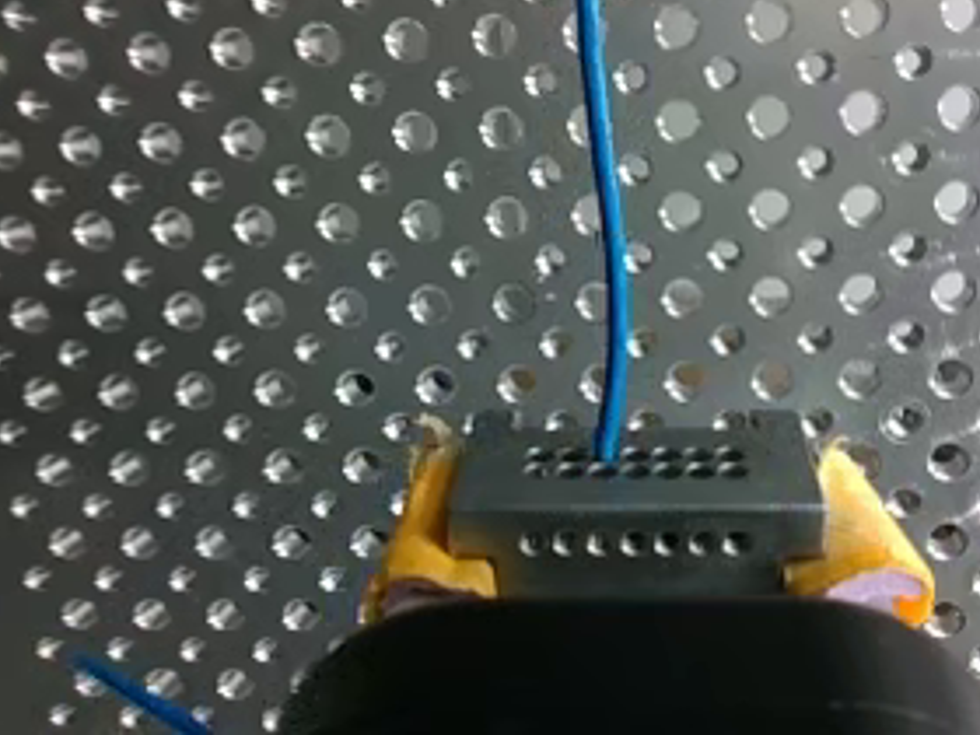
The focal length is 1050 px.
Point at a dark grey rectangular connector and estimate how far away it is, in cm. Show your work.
Position in the image: (680, 519)
Edges: (453, 505), (820, 505)
Apparent size = 820 - 453 = 367 px
True size ≈ 4.1 cm
Depth = focal length × true size / apparent size = 1050 × 4.1 / 367 = 11.7 cm
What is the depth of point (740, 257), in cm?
24.0
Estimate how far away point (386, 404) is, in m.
0.26
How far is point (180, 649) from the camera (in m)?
0.28
